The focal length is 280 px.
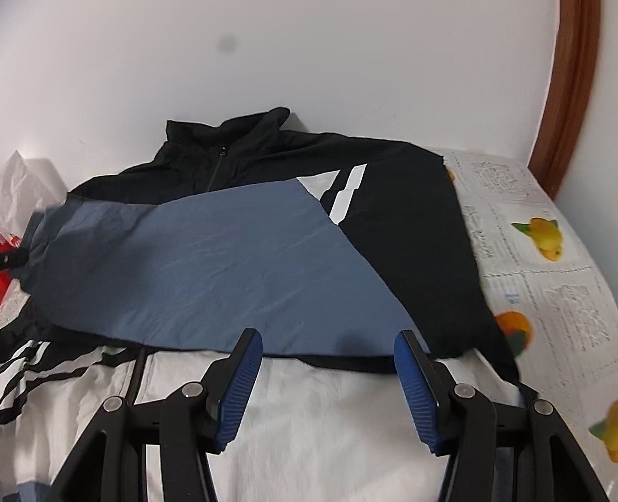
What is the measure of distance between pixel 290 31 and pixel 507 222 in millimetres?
369

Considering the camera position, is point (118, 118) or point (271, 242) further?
point (118, 118)

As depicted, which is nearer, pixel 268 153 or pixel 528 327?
pixel 528 327

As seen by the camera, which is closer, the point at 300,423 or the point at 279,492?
the point at 279,492

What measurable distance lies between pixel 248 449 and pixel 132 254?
23.3 centimetres

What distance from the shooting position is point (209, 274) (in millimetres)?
239

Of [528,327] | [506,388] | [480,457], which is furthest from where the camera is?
[528,327]

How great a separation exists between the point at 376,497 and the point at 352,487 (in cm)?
1.6

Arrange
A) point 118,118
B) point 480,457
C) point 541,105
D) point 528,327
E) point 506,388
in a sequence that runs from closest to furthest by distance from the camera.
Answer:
point 480,457, point 506,388, point 528,327, point 541,105, point 118,118

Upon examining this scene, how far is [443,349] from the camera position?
161 mm

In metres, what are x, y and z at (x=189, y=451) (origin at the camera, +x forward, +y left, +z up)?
(0.049, 0.028, -0.045)

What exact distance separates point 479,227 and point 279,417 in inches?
10.40

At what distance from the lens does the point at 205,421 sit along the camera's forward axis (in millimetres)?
63

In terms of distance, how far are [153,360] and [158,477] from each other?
9.8 centimetres

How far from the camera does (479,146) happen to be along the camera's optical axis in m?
0.391

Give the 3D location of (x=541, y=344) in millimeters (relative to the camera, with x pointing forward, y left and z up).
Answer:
(166, -189, -75)

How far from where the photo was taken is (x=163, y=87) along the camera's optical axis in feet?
1.169

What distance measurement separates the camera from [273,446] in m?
0.138

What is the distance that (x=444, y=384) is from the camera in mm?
73

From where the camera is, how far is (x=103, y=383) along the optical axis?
17.5 cm

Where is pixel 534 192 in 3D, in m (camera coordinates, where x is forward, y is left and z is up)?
(0.311, -0.323, 0.090)

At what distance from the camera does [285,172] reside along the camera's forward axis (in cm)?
34.9

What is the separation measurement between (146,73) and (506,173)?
0.583 m
